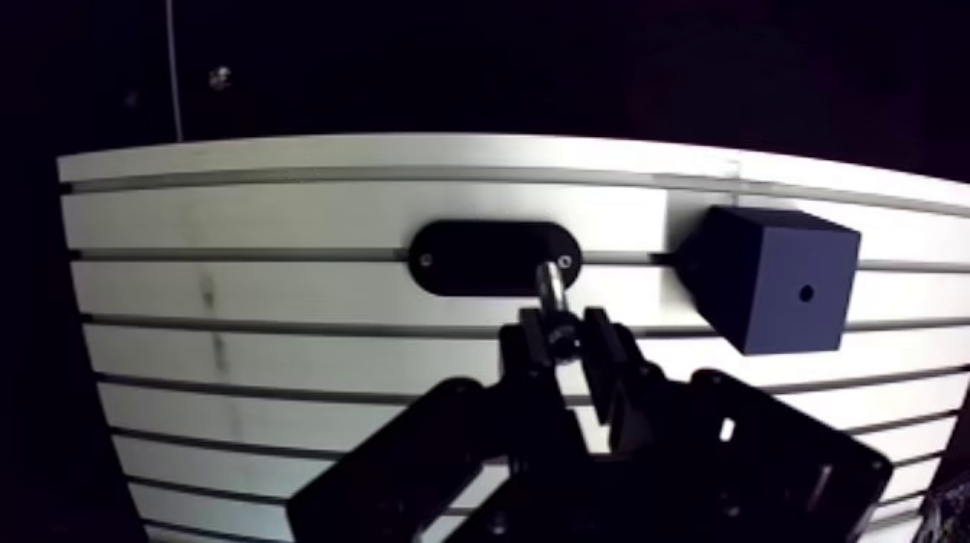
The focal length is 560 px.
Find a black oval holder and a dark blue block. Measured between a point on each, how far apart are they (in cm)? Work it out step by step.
Black oval holder: at (472, 257), depth: about 32.2 cm
Dark blue block: at (765, 259), depth: about 26.5 cm
Offset across the image: about 15.6 cm
Depth offset = 32.2 - 26.5 = 5.7 cm
Straight-line distance = sqrt(offset across the image^2 + depth offset^2) = sqrt(15.6^2 + 5.7^2) = 16.6 cm
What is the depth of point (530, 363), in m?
0.143
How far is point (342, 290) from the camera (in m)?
0.344
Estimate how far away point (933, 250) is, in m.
0.333
